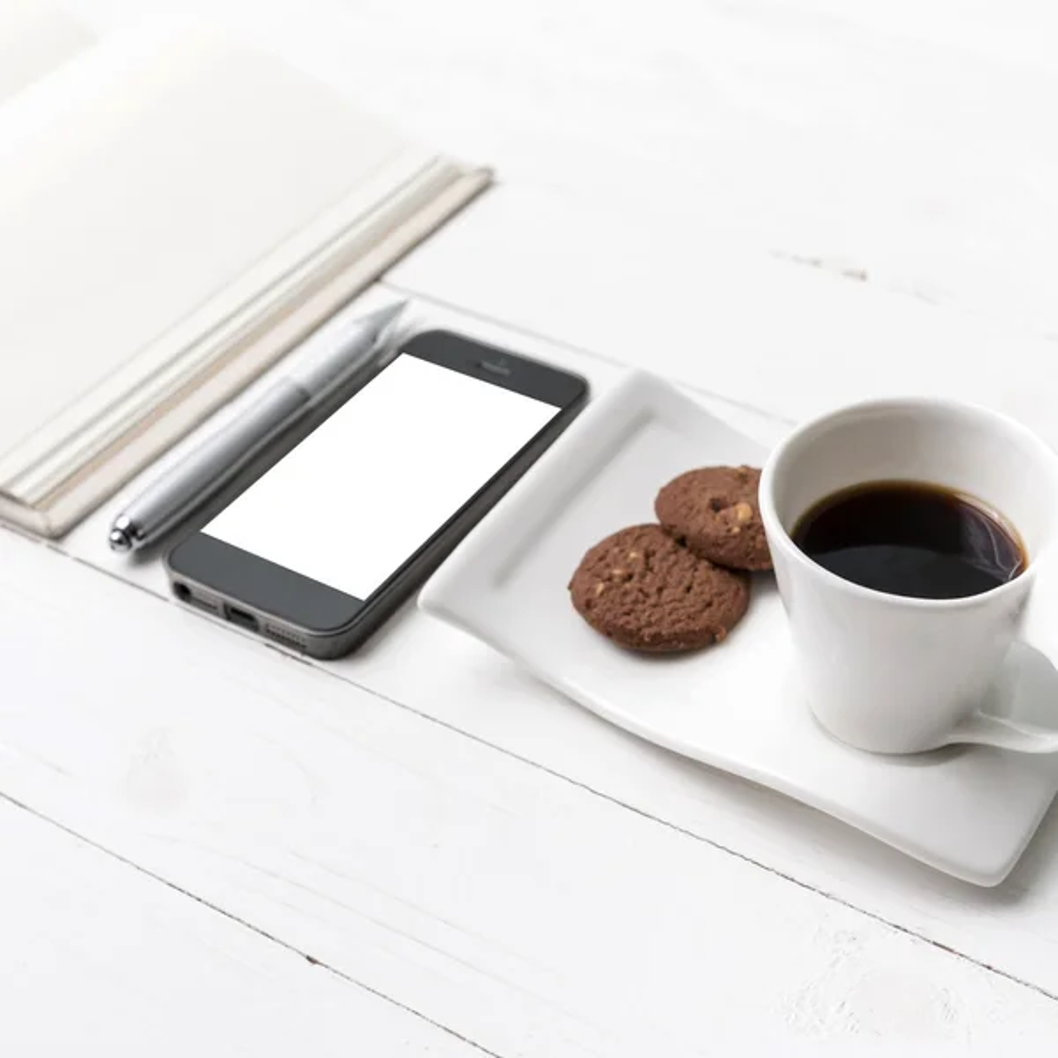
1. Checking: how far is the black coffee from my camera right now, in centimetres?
56.7 cm
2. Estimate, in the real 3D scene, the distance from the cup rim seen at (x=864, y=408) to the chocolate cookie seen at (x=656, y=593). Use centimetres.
7.2 cm
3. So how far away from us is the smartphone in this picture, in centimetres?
65.1 cm
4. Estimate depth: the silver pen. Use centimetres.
67.7 cm
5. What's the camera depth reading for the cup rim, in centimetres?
57.0 cm
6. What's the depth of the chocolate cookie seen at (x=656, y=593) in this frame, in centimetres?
59.8 cm
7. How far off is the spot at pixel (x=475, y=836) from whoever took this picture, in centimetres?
57.8 cm
